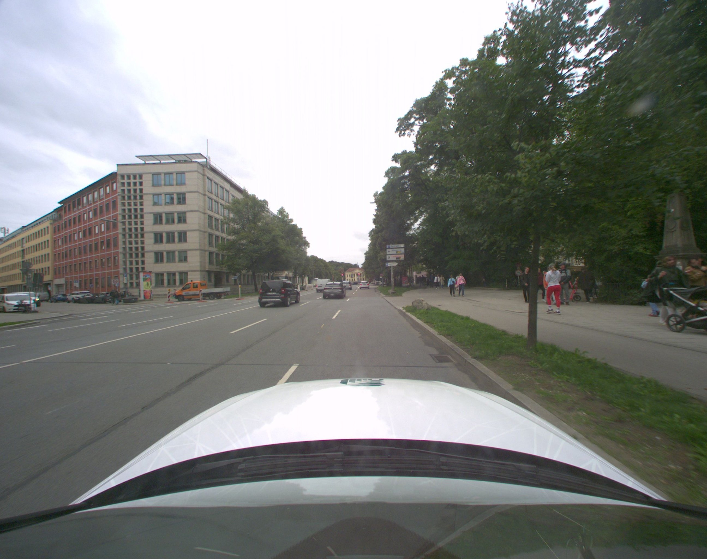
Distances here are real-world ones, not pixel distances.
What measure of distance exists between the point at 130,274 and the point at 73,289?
2328cm

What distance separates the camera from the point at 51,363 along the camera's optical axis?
4971 millimetres

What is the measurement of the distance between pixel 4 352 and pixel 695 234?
68.7 feet

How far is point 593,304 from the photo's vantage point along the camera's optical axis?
478 inches

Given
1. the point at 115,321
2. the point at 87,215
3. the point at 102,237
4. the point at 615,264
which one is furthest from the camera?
the point at 87,215

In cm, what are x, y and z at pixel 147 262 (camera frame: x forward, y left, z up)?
(4142, 3307, 238)

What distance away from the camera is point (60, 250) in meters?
56.3

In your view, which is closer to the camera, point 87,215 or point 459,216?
point 459,216

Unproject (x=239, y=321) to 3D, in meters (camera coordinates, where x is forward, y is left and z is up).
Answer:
(10.34, 4.66, -1.70)

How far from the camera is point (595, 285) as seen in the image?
40.3 ft

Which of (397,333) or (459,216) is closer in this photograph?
(459,216)

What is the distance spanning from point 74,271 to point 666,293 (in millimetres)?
77913

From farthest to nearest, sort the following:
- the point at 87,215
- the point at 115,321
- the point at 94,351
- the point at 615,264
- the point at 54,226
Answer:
the point at 54,226
the point at 87,215
the point at 115,321
the point at 615,264
the point at 94,351

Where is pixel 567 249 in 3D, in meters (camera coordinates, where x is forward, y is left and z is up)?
(12.33, -9.73, 1.30)

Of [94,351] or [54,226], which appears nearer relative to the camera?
[94,351]

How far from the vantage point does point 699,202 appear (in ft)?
30.7

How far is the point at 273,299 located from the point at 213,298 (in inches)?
844

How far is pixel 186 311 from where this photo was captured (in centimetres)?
1695

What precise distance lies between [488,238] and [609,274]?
37.0ft

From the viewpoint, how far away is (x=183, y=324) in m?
9.82

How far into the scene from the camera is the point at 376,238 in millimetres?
41729

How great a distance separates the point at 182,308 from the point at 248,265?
21.7m

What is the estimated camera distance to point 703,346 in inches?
180
